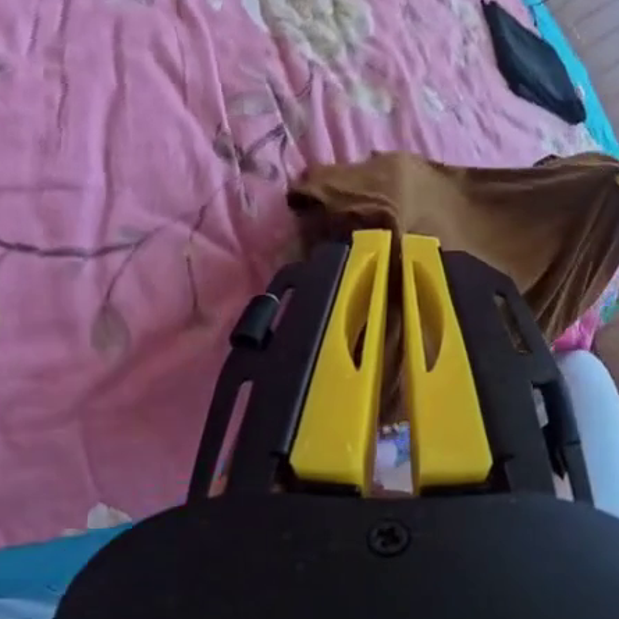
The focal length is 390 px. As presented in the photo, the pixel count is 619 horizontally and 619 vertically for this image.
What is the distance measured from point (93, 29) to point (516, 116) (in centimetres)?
58.9

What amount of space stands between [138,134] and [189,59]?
0.085m

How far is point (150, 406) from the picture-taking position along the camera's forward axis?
0.730 feet

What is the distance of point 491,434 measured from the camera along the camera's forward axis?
66 mm

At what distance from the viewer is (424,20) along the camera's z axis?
45.0 centimetres

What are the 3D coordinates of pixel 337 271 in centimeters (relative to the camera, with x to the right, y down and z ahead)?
(0.7, -1.0, 10.1)

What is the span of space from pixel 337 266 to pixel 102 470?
0.197 m

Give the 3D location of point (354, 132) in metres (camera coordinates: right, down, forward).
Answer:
(0.036, -0.160, 0.332)

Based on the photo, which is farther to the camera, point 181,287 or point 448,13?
point 448,13

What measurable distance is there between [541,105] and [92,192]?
0.744 meters

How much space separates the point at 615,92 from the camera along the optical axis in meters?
1.098

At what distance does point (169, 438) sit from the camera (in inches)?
8.91

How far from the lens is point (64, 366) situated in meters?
0.202

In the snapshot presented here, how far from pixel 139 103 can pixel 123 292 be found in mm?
135

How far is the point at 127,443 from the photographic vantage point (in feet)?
0.707

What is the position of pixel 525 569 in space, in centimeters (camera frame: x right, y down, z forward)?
(2.7, 3.9, 4.4)

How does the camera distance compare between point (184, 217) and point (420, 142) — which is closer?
point (184, 217)

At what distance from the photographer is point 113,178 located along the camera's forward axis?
23.2 centimetres

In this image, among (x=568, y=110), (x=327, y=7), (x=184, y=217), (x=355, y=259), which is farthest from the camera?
(x=568, y=110)

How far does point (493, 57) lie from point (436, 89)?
0.260 meters

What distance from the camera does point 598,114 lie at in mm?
770

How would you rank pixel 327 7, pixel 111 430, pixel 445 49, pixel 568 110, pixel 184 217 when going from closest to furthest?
pixel 111 430
pixel 184 217
pixel 327 7
pixel 445 49
pixel 568 110

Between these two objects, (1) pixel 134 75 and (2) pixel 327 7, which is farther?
(2) pixel 327 7
